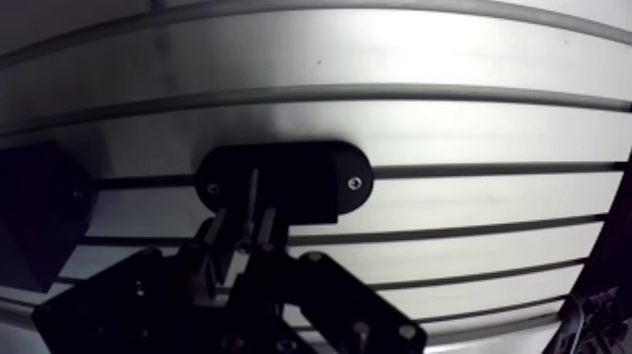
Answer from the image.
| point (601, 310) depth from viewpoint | 63.6 inches |
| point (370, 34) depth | 6.7 inches |
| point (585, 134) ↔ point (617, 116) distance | 1.4 inches |
